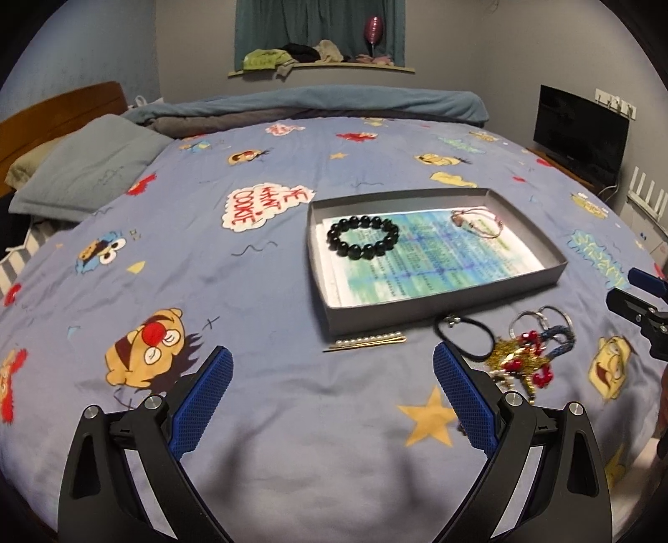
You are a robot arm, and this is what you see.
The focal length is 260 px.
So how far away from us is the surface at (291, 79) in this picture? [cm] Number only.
168
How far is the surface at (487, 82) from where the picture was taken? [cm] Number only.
152
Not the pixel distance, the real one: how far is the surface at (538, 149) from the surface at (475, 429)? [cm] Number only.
203
